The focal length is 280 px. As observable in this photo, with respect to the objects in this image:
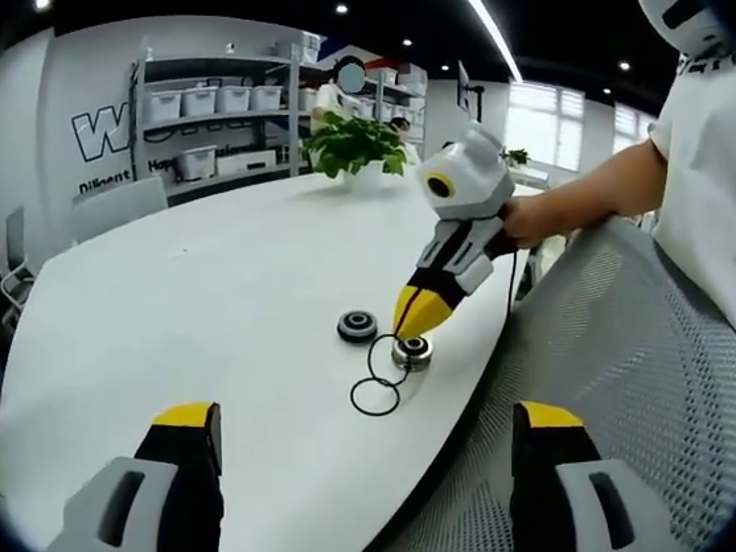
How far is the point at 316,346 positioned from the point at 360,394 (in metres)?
0.079

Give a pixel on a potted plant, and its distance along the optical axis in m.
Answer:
(352,143), 0.850 m

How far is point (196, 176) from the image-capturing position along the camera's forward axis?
6.377ft

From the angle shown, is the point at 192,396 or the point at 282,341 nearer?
the point at 192,396

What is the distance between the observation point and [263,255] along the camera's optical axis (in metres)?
0.497

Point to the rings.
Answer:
(377, 395)

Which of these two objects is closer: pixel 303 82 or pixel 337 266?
pixel 337 266

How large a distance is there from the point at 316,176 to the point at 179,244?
38.37 inches

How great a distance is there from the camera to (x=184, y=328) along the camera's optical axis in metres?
0.301

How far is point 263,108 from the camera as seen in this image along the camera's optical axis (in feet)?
6.592

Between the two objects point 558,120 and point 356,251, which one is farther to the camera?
point 558,120

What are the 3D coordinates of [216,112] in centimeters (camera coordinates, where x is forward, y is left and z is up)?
(177.9, 127.2, 135.1)

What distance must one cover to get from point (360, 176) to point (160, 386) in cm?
87.0

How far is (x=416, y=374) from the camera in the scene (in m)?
0.257

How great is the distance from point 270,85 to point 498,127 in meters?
4.443

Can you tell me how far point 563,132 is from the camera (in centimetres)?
389.0

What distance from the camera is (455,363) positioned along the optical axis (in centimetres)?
26.8

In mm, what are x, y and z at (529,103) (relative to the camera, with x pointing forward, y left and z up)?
(4082, -3155, 3450)

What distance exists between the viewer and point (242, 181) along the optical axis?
254.3 centimetres
